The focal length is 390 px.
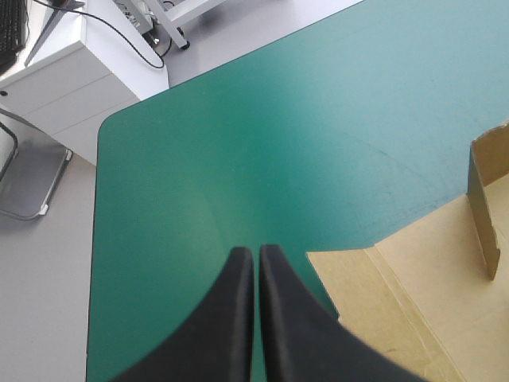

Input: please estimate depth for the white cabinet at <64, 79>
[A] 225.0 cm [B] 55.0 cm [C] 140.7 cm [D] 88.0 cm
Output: [C]
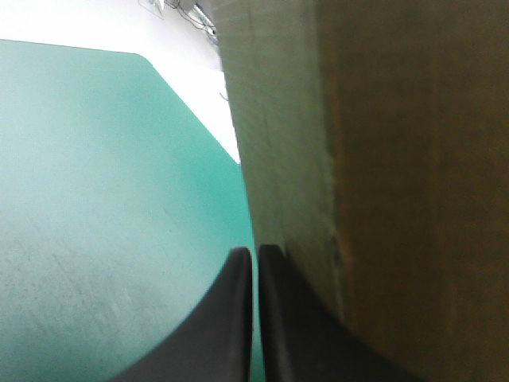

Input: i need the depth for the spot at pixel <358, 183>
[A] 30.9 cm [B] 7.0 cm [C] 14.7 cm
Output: [B]
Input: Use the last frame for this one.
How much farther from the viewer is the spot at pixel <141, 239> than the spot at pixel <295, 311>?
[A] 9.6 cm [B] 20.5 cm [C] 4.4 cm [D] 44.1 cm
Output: [D]
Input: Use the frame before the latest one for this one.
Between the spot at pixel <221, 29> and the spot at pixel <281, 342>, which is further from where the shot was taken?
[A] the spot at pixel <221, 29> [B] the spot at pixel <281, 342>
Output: [A]
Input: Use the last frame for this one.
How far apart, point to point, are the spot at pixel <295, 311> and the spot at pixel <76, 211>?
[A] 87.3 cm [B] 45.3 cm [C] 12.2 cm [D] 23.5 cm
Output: [B]
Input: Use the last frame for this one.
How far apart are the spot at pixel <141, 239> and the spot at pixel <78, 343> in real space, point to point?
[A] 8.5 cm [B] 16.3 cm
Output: [B]
